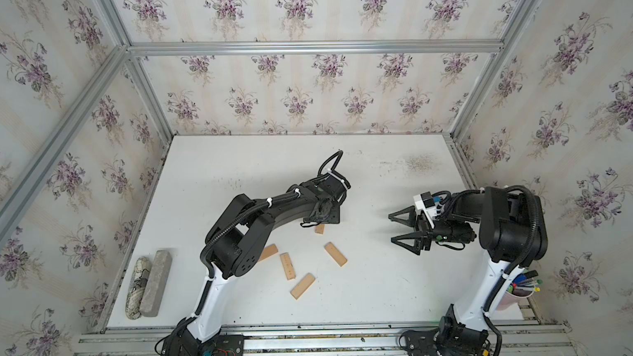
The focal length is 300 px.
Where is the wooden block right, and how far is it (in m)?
(334, 252), 0.913 m
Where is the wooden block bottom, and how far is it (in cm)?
(298, 290), 83.7 cm
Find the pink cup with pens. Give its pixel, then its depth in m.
(522, 285), 0.768 m
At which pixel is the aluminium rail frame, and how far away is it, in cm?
(524, 350), 75.4 cm
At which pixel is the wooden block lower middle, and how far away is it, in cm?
(289, 269), 87.3 cm
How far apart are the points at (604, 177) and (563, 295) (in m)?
0.328
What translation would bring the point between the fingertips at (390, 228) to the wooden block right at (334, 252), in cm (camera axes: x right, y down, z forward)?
-14.8, 8.8, 6.8
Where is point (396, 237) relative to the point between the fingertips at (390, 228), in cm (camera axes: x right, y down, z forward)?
0.3, 1.5, -5.2
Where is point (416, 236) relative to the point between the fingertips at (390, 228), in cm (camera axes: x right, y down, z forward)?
4.5, 0.5, -7.5
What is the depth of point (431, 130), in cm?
127.9
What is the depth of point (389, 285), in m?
0.856
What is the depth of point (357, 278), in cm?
86.3
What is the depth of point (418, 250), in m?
0.781
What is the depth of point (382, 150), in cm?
120.8
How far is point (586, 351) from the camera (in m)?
0.730
